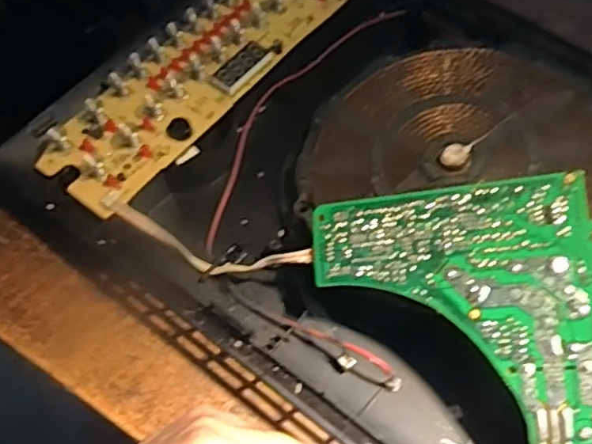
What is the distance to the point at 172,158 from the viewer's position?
39.8 centimetres

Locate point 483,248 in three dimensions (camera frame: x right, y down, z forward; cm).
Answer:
(9.1, 1.3, 29.9)

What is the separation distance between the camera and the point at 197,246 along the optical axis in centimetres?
38.0

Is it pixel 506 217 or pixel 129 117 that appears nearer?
pixel 506 217

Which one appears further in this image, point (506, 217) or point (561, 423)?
point (506, 217)

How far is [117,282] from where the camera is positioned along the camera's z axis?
0.374m

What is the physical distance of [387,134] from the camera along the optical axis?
38.6 centimetres

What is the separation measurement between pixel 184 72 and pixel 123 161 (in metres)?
0.076

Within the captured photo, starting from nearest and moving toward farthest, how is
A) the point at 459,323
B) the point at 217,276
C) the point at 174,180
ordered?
the point at 459,323 → the point at 217,276 → the point at 174,180

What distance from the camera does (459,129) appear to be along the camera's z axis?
0.377 meters

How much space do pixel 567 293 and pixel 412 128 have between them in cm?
14.8

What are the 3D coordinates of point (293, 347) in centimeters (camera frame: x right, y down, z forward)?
(-0.1, 7.0, 34.3)

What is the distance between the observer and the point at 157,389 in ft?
1.120

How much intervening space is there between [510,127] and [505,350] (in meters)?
0.146

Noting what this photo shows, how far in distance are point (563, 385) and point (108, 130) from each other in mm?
299

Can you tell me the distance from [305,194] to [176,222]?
0.082 m

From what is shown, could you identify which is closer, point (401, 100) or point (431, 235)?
point (431, 235)

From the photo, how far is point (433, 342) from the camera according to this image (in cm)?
33.1

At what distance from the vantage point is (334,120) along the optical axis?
15.73 inches

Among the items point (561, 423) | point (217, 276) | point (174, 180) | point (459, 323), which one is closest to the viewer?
point (561, 423)

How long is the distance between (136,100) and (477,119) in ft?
0.697

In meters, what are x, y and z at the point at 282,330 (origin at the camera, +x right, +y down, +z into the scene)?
(-0.007, 0.061, 0.349)

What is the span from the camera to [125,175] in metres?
0.389
